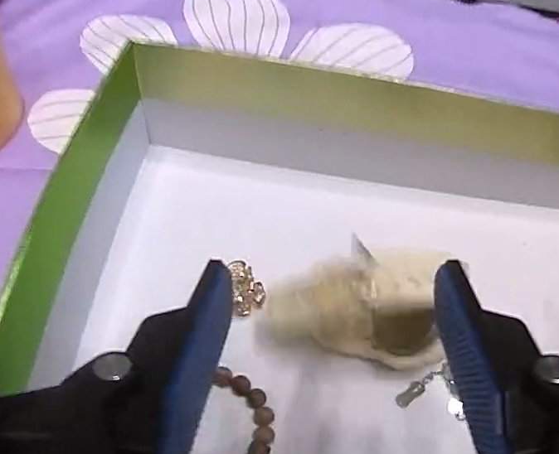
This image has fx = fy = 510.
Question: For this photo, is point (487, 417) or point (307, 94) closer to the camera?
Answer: point (487, 417)

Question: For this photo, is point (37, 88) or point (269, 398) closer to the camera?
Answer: point (269, 398)

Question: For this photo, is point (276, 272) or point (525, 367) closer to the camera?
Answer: point (525, 367)

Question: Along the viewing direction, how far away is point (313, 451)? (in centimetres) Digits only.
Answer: 19

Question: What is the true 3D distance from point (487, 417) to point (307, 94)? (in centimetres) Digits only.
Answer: 17

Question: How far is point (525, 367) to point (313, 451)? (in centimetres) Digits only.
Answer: 14

